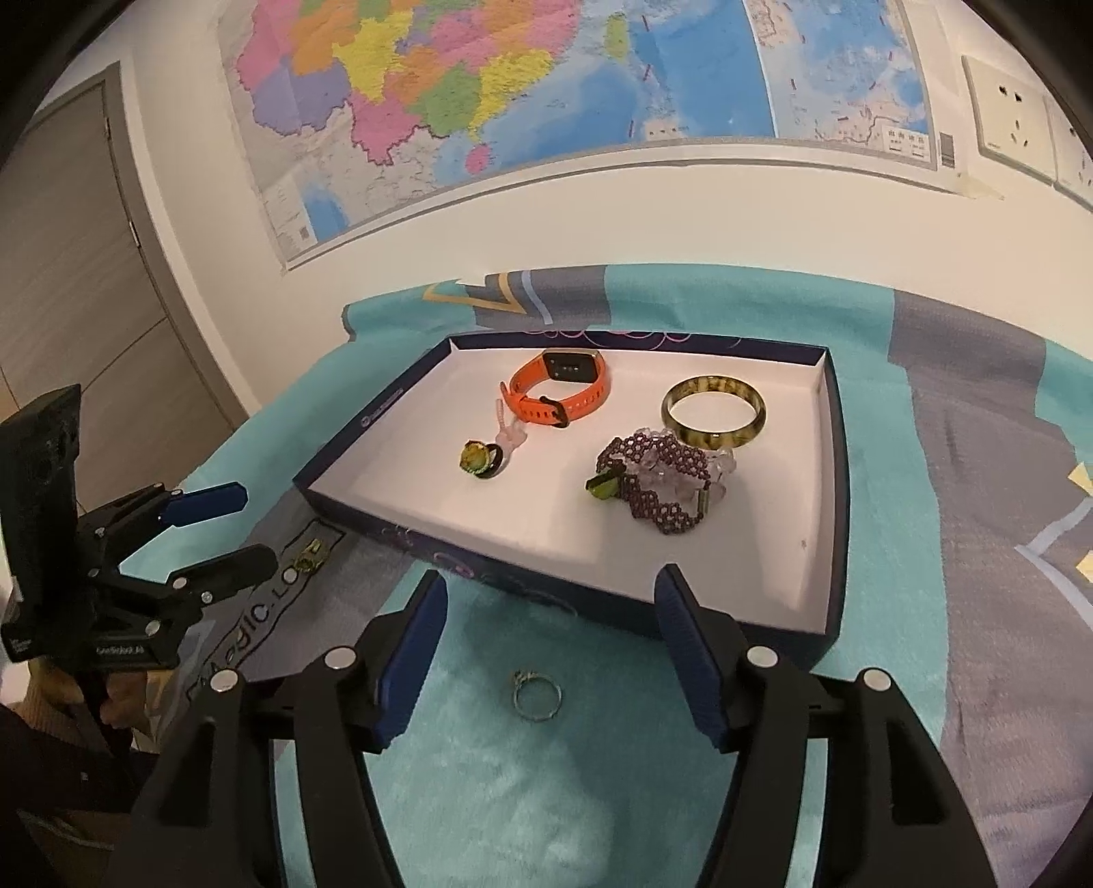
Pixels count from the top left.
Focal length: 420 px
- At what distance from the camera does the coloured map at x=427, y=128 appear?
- 31.9 cm.
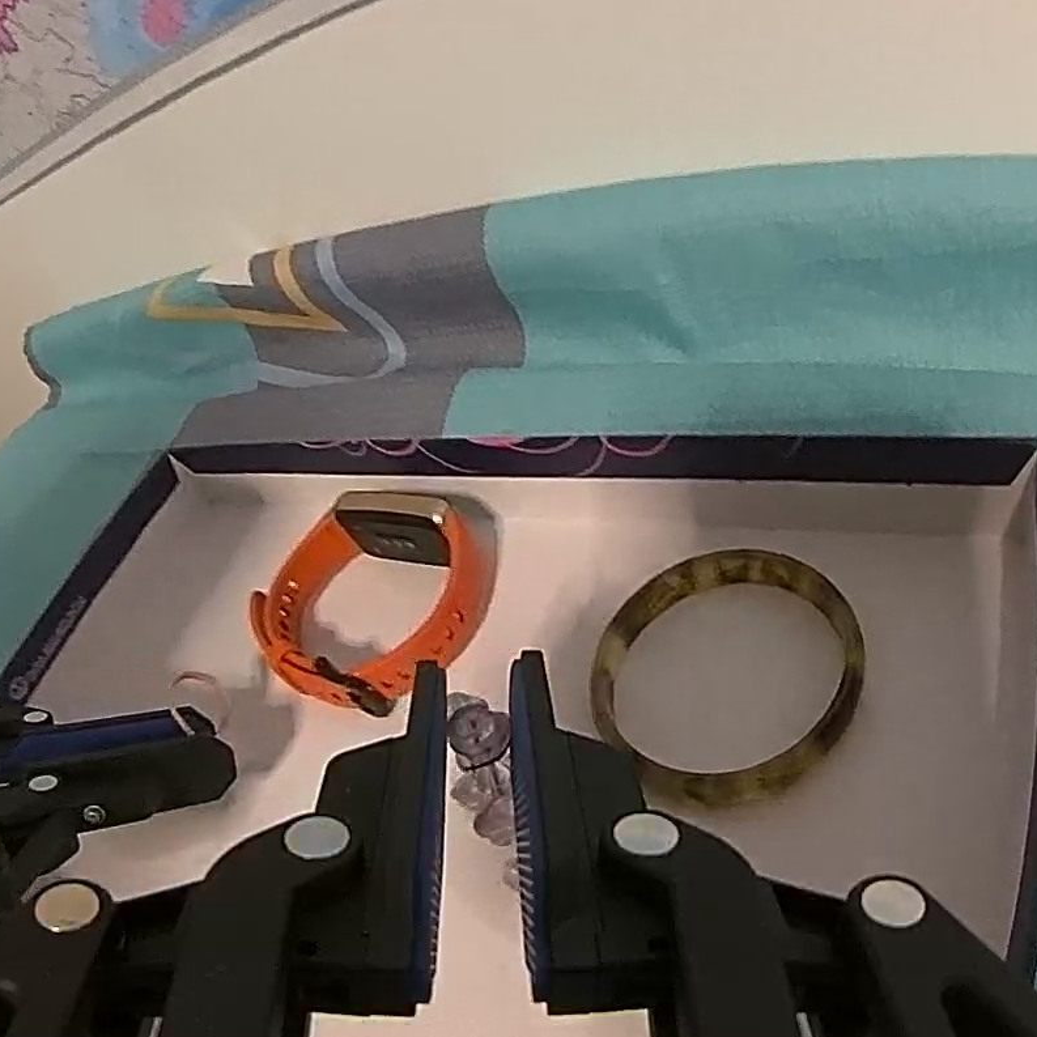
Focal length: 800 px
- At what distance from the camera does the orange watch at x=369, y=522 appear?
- 23.5 cm.
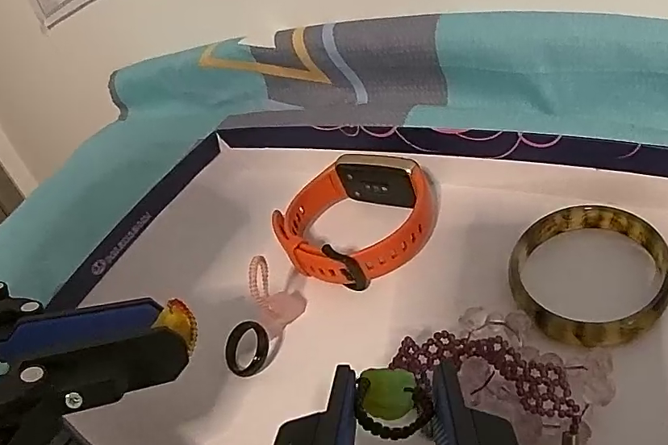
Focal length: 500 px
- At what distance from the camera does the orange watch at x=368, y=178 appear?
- 22.4 cm.
